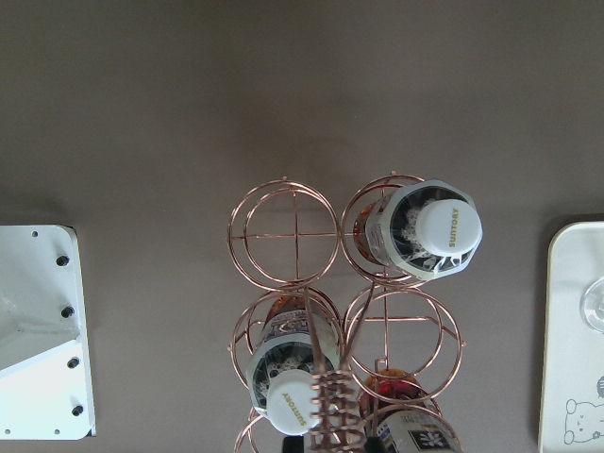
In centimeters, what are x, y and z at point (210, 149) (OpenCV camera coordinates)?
(-9.9, -8.6, 47.6)

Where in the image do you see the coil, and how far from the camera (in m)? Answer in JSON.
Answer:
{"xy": [326, 407], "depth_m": 0.255}

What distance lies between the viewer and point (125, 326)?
0.509 metres

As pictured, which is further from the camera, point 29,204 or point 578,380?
point 578,380

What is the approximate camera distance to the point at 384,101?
468 millimetres

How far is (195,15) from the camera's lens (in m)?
0.454

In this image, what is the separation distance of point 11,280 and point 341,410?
425 millimetres

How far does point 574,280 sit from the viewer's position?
0.498 metres

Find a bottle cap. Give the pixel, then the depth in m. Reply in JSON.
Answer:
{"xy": [447, 224], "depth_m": 0.246}

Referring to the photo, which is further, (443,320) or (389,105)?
(443,320)

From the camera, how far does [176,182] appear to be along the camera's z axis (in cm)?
48.2

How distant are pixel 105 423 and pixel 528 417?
1.677 feet

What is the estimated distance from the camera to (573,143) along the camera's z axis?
475 millimetres

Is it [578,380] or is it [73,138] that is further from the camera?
[578,380]

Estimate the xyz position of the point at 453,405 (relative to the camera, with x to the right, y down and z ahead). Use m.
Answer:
(0.180, 0.211, 0.524)

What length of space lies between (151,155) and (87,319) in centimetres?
20.6

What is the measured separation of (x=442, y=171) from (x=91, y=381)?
0.474 metres

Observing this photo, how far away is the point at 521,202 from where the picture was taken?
19.10 inches

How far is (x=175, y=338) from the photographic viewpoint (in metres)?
0.512
